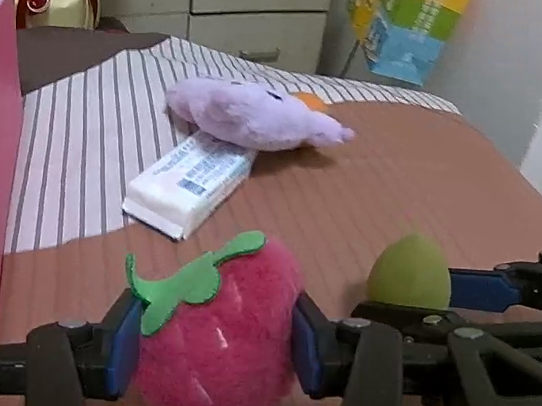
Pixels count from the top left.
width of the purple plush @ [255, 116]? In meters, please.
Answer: 0.038m
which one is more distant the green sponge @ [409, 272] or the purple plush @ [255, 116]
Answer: The purple plush lies farther out.
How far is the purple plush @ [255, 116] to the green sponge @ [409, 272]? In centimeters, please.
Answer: Just about 13.1cm.
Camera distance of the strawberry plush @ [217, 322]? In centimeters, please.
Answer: About 13.1cm from the camera.
